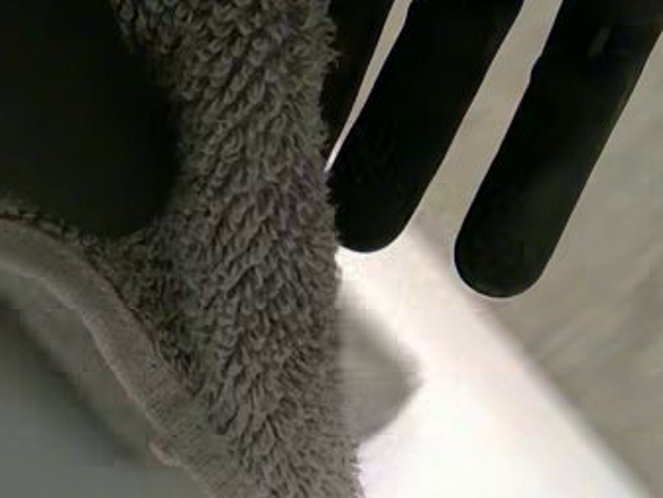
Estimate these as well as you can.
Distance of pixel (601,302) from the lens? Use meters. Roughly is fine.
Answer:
0.66
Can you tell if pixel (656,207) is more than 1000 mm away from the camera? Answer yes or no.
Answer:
no
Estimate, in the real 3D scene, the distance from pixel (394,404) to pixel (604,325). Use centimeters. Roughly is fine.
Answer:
31
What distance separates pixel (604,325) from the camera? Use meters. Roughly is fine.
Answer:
0.66
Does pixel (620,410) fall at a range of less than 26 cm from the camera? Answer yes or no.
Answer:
no
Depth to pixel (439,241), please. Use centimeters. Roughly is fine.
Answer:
75
